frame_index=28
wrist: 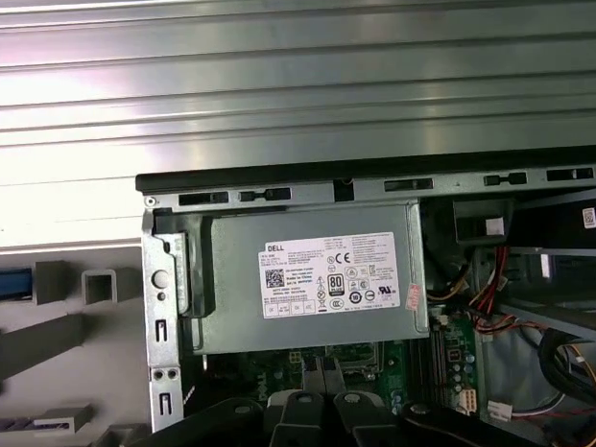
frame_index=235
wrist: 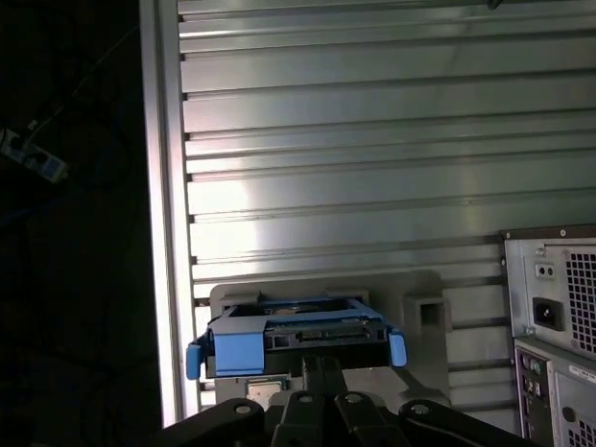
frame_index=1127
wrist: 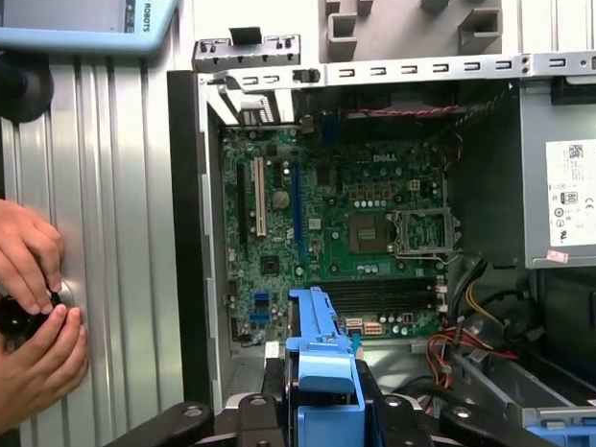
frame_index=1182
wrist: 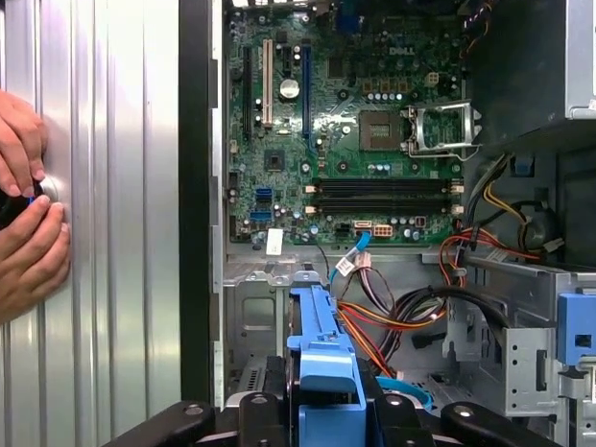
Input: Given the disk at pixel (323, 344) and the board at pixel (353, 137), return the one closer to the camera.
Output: the disk
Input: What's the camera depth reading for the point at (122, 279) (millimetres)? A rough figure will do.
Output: 416 millimeters
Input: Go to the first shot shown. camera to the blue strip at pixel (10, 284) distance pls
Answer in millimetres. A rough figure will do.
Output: 300 millimeters
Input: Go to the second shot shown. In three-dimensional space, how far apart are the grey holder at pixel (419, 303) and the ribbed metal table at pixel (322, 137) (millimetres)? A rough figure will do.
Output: 177 millimeters
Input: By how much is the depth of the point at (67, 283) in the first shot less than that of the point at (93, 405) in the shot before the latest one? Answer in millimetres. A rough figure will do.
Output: 92 millimeters
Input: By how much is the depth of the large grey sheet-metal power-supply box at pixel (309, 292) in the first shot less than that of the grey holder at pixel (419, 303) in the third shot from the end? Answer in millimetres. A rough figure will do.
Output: 105 millimeters
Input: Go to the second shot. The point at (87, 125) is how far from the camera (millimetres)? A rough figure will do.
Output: 1191 millimeters
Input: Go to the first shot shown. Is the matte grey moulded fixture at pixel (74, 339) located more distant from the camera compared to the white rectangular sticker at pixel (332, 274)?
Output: yes
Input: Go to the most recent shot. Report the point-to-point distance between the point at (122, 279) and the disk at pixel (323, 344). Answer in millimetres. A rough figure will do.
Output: 348 millimeters
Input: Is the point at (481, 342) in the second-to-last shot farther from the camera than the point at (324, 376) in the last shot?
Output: yes
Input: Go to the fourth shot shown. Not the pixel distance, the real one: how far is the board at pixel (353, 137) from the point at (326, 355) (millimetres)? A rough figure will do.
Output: 306 millimeters
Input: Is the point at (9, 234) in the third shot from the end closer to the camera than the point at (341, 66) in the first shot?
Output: no
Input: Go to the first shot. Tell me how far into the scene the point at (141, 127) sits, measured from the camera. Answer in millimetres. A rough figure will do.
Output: 376 millimeters
